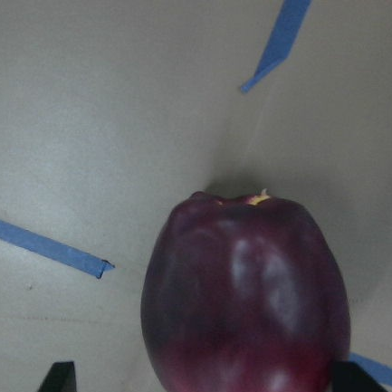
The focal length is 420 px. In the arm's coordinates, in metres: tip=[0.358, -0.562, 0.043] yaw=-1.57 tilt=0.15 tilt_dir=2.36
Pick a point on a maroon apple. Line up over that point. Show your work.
Maroon apple: at (245, 308)
Going straight down, the gripper lands at: (201, 369)
Gap right in the image ≈ 0.015 m
Gap up in the image ≈ 0.033 m
Image right, in the arm's axes = (cos(yaw), sin(yaw)) = (cos(-1.57), sin(-1.57)) = (0.001, -1.000)
Image up, in the arm's axes = (-sin(yaw), cos(yaw)) = (1.000, 0.001)
Move = gap right · image right + gap up · image up = 0.015 · (0.001, -1.000) + 0.033 · (1.000, 0.001) = (0.033, -0.015) m
Goal = tip + move = (0.358, -0.562) + (0.033, -0.015) = (0.391, -0.577) m
Distance to move = √(0.033² + (-0.015)²) = 0.036 m
Lined up before moving (within 0.02 m)? 0.036 ≥ 0.02, so no
